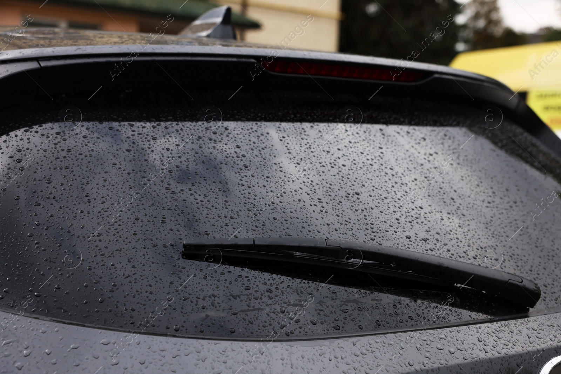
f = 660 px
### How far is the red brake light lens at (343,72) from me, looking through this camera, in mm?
I'd say 1290 mm.

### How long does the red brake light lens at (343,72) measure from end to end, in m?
Approximately 0.32 m.

